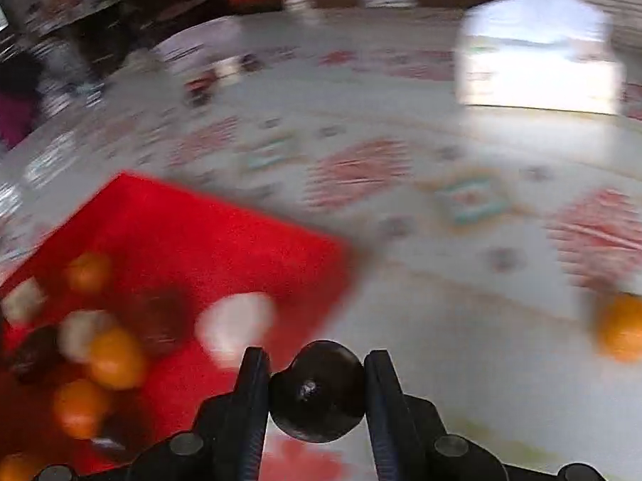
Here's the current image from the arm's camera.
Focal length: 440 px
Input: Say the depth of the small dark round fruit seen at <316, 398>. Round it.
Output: 11 centimeters.
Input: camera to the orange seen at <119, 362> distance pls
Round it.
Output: 21 centimeters.
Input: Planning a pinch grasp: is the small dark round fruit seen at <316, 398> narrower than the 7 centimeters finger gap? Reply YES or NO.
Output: YES.
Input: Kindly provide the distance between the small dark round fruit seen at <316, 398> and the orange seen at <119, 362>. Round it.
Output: 15 centimeters.
